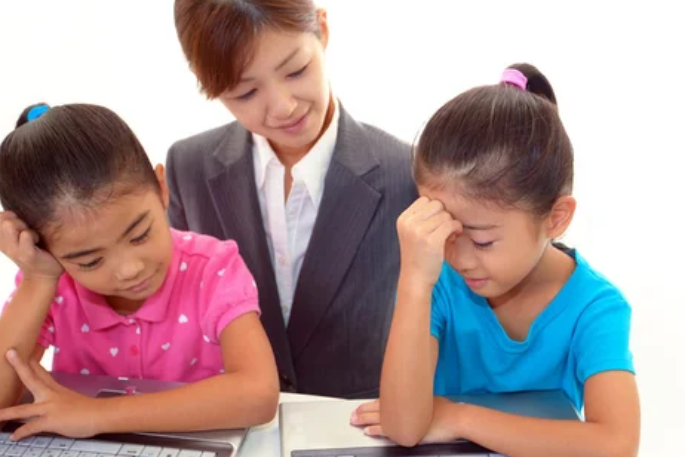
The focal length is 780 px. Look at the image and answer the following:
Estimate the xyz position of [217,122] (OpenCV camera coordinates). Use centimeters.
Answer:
(-38, -32, 237)

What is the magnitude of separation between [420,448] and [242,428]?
243 millimetres

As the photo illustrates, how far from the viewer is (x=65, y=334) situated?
1.29m

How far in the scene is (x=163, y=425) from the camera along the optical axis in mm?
1024

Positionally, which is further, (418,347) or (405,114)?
(405,114)

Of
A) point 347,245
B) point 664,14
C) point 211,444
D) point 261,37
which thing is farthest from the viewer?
point 664,14

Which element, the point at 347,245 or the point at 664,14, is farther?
the point at 664,14

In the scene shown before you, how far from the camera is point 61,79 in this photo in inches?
91.1

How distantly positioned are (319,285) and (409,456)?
2.03ft

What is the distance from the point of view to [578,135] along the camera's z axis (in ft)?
7.08

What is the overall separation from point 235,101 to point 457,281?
1.60ft

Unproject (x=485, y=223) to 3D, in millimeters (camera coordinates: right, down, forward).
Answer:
(190, -7, 1035)

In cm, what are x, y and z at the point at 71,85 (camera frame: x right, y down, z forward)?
(-80, -42, 232)

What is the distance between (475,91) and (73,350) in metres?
0.77

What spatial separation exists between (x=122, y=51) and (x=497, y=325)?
5.19 ft

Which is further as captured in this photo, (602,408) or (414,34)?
(414,34)

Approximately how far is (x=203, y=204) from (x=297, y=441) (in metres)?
0.76

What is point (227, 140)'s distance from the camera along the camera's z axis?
5.41 feet

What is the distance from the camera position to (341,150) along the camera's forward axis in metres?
1.53

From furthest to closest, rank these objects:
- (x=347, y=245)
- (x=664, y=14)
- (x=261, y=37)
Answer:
(x=664, y=14), (x=347, y=245), (x=261, y=37)

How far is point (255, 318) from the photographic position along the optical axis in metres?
1.21

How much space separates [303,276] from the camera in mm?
1550

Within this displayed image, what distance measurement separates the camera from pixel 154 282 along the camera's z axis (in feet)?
3.94
